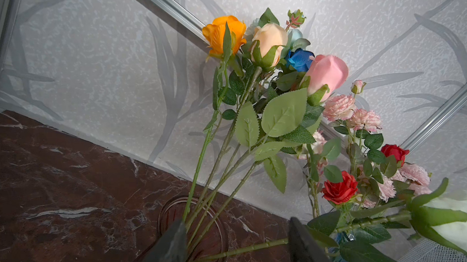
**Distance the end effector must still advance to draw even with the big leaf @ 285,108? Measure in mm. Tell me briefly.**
Still 158 millimeters.

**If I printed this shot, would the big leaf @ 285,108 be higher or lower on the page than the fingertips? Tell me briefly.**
In the shot, the big leaf @ 285,108 appears higher than the fingertips.

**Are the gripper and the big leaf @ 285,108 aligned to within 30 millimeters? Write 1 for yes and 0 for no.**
0

